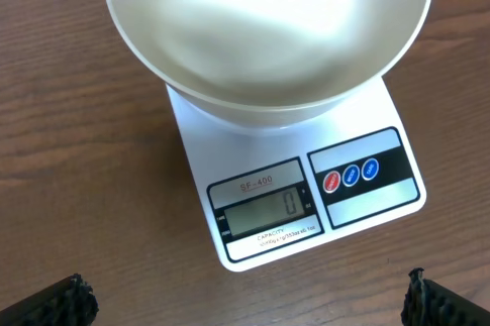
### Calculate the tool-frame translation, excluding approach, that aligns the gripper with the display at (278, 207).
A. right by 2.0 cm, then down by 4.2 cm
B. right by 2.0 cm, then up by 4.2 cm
A.

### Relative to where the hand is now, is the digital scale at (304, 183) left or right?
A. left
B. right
B.

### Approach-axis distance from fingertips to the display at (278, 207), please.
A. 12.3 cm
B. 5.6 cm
A.

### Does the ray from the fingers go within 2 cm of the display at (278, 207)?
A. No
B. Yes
A.

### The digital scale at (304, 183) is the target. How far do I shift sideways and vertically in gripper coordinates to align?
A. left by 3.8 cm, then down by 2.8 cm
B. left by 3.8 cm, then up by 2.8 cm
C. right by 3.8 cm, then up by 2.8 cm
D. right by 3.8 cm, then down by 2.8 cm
D.

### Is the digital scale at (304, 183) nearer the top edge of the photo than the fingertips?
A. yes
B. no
A.

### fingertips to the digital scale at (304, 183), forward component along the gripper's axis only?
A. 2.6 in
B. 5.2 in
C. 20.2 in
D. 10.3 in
B.

